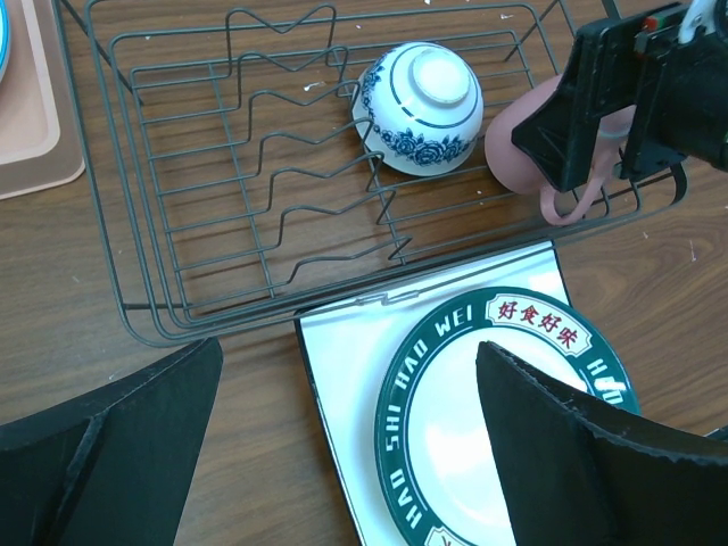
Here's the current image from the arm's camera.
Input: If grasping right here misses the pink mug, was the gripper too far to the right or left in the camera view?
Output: Left.
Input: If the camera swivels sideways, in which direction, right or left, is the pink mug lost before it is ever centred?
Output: Left.
